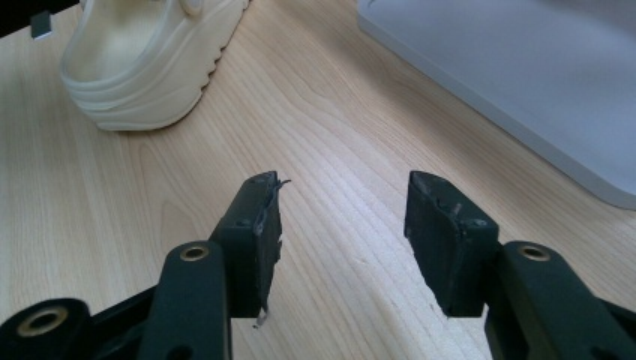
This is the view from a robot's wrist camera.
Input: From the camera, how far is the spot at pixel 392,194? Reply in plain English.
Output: In camera coordinates, the spot at pixel 392,194 has a depth of 18.9 centimeters.
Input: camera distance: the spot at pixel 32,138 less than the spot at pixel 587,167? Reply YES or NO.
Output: NO.
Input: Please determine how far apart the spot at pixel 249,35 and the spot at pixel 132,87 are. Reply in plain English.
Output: In the real scene, the spot at pixel 249,35 and the spot at pixel 132,87 are separated by 11.9 centimeters, point to point.
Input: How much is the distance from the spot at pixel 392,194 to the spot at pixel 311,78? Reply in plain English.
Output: The real-world distance between the spot at pixel 392,194 and the spot at pixel 311,78 is approximately 11.5 centimeters.
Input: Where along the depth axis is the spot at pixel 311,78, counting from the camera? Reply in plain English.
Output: The camera sees the spot at pixel 311,78 at a depth of 24.8 centimeters.
